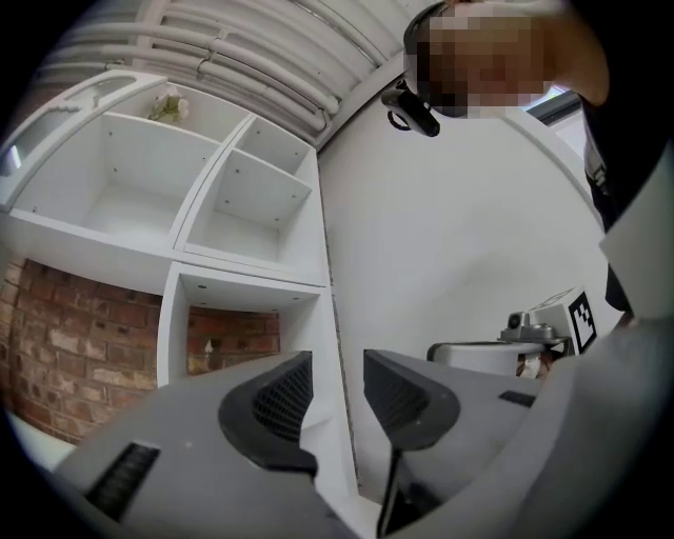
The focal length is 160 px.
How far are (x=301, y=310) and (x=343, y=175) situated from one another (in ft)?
3.216

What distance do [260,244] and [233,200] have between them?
181mm

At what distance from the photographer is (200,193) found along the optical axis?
8.78 inches

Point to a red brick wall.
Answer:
(63, 346)

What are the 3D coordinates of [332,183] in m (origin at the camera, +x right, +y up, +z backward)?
(-0.038, 0.621, -1.077)

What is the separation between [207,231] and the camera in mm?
423

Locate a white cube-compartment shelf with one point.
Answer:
(242, 267)

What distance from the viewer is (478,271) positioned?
0.406 metres

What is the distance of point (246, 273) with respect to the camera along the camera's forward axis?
0.788ft

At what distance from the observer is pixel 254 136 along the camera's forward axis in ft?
1.629

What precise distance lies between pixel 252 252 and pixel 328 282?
32.7 cm

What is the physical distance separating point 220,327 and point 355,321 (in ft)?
1.734

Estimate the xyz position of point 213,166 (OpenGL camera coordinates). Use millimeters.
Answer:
(-268, 220, -255)

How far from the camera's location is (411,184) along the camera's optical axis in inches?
24.96

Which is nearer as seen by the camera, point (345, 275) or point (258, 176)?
point (258, 176)

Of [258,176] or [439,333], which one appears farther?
[439,333]

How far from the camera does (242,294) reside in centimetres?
27.6

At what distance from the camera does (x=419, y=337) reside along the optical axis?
1.618ft

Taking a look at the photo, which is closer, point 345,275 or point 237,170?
point 237,170
